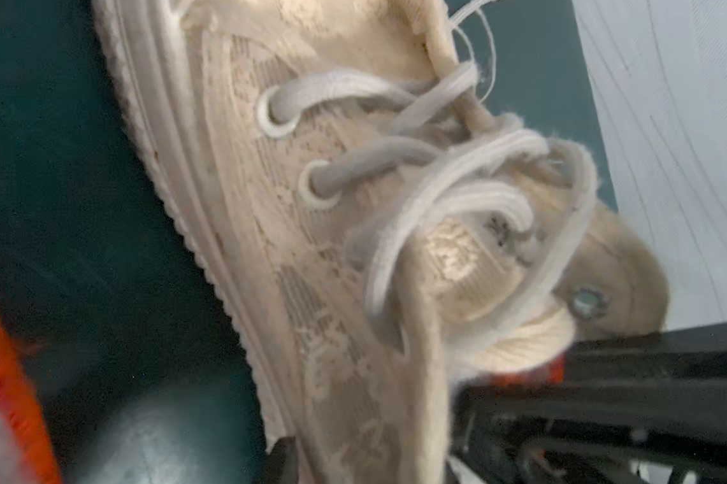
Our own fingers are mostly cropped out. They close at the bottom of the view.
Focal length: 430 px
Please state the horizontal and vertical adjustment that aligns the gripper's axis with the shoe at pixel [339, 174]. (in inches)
It's 0.2 inches to the left and 2.1 inches up in the gripper's frame.

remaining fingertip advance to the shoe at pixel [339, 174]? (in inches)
It's 1.2 inches.

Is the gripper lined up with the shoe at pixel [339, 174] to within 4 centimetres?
no

